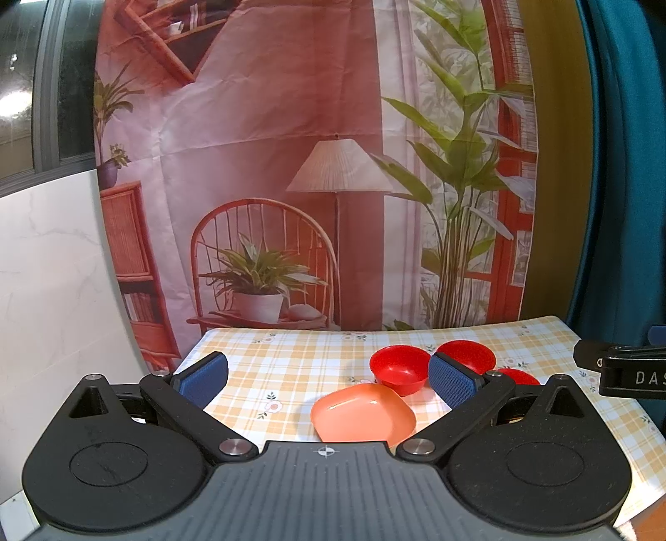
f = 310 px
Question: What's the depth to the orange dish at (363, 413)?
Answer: Looks like 0.484 m.

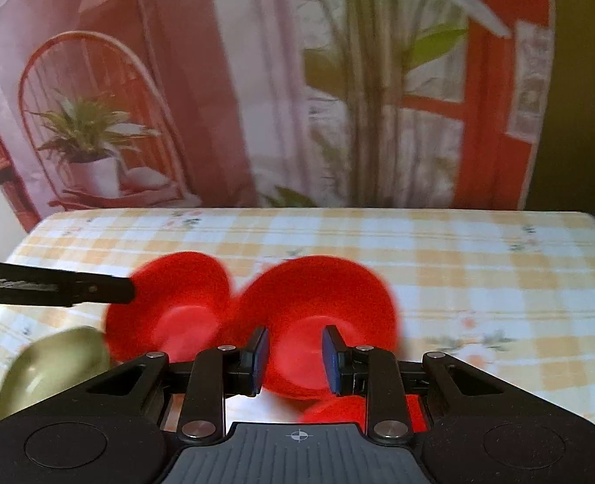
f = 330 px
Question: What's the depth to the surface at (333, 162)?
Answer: Looks like 0.431 m.

